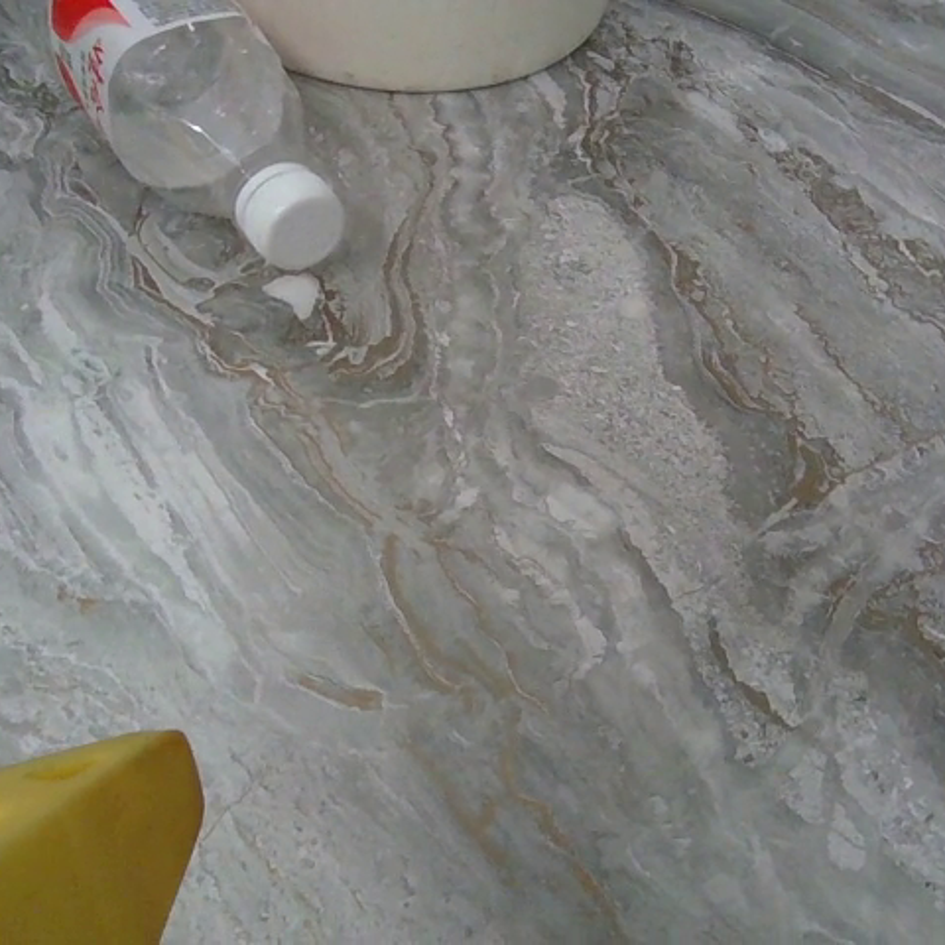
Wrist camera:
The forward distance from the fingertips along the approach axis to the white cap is 187 millimeters.
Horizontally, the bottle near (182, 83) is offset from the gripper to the left.
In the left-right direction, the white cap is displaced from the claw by 90 millimeters to the left.
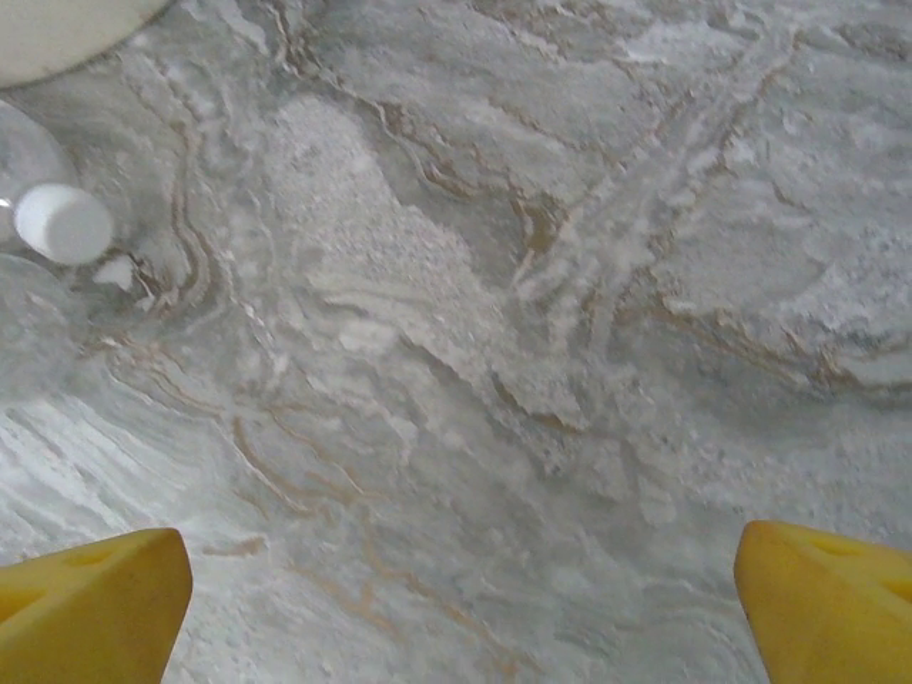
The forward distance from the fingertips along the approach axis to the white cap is 155 millimeters.
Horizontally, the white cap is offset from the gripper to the left.
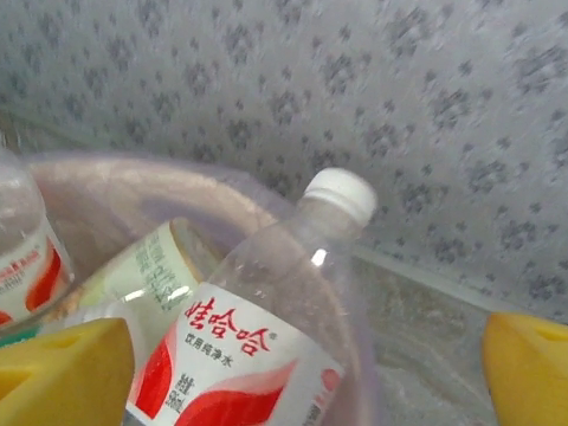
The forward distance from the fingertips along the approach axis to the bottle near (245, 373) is 36 millimeters.
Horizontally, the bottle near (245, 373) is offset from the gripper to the left.
